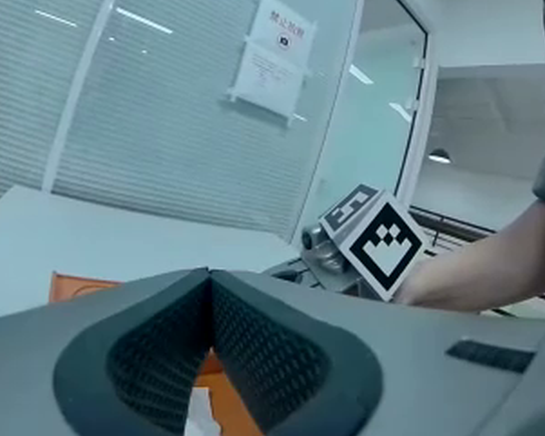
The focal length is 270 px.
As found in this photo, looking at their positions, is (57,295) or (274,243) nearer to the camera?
(57,295)

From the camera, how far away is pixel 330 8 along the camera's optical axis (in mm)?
1102

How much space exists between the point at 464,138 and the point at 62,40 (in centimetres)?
766.0

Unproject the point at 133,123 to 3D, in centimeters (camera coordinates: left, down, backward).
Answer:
(46.1, -29.6, -78.8)

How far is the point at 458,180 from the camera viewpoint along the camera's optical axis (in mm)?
6366

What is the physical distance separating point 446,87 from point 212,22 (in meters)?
5.329

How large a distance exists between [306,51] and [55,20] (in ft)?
3.426

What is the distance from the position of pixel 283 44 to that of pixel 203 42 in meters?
0.378

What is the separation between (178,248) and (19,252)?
41.1 cm

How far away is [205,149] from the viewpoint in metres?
0.988

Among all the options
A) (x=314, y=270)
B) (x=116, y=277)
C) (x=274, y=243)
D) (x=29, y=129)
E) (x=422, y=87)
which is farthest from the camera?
(x=422, y=87)

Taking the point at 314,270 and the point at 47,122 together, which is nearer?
the point at 314,270

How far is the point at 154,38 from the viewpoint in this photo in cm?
71.0

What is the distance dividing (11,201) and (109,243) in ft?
0.981

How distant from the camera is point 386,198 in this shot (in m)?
0.230

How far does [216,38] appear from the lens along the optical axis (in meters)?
0.838

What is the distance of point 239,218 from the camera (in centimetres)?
121.2

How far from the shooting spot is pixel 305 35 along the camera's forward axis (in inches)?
41.85

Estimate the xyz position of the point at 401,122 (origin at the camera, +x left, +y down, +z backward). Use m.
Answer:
(-0.951, -0.634, -1.866)

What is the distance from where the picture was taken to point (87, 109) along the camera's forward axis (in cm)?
68.0

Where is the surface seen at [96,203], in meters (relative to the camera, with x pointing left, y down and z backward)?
(0.589, -0.019, -0.822)

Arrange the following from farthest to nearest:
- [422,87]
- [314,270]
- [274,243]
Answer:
1. [422,87]
2. [274,243]
3. [314,270]

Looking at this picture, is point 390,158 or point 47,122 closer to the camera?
point 47,122
